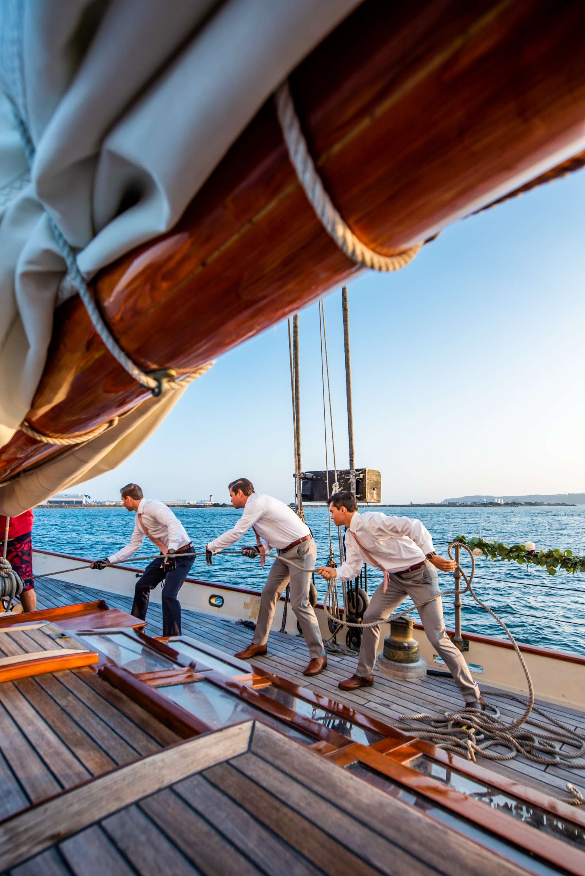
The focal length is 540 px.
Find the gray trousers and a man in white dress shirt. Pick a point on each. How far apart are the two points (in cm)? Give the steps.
Gray trousers: pixel (428, 618), depth: about 349.2 cm
Man in white dress shirt: pixel (397, 583), depth: about 365.5 cm
Offset across the image: about 24.5 cm
Depth offset = 365.5 - 349.2 = 16.3 cm
Distance = sqrt(offset across the image^2 + depth offset^2) = sqrt(24.5^2 + 16.3^2) = 29.4 cm
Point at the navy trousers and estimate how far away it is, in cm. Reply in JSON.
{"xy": [167, 593], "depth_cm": 452.4}
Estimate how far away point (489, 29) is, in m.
0.885
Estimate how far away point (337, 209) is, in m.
1.050
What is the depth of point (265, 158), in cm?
107.1
